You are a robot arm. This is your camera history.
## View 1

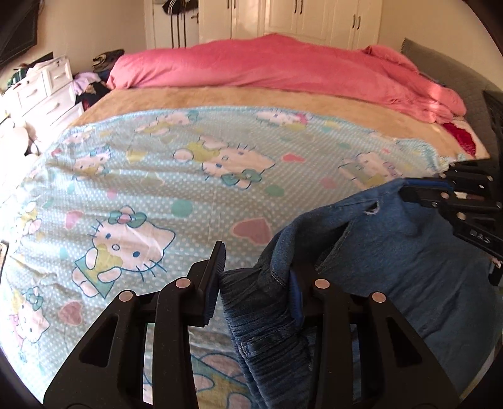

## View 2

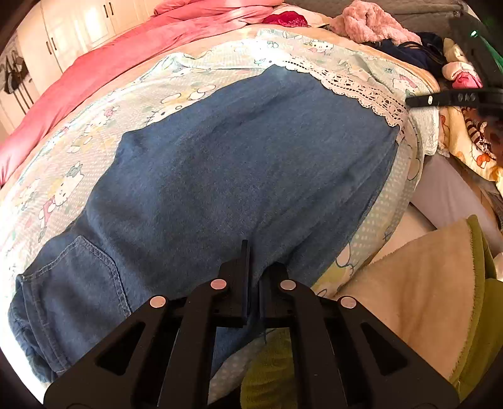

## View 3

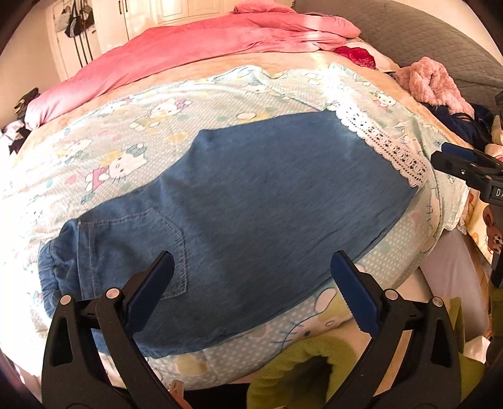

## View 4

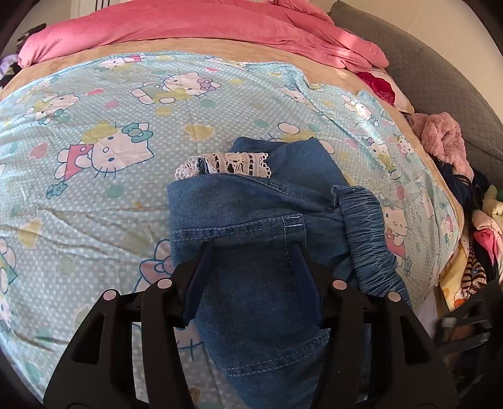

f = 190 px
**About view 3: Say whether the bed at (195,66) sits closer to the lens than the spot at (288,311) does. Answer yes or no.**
no

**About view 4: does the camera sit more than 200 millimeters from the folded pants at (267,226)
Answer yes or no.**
no

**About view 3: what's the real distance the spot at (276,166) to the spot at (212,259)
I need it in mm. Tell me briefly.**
Estimated: 130 millimeters.

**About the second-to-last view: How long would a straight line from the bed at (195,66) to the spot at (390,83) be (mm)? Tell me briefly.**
Looks like 828 millimeters.

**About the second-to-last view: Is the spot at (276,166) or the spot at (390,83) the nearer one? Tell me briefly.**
The spot at (276,166), it seems.

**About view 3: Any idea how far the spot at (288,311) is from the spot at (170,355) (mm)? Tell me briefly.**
They're about 115 millimeters apart.

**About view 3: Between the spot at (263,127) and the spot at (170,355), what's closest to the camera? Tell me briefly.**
The spot at (170,355) sits closer.

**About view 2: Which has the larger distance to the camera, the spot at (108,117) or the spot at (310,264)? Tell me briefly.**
The spot at (108,117) is more distant.

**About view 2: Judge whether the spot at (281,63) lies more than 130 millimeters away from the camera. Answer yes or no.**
yes

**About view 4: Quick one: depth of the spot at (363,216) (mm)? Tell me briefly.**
Its depth is about 134 millimeters.

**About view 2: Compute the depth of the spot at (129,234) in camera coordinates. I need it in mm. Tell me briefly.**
About 119 millimeters.

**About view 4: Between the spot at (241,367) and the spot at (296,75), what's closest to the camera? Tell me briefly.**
Pretty sure it's the spot at (241,367).

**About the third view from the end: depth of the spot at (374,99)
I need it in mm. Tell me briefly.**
182 millimeters.

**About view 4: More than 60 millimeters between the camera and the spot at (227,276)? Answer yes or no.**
yes

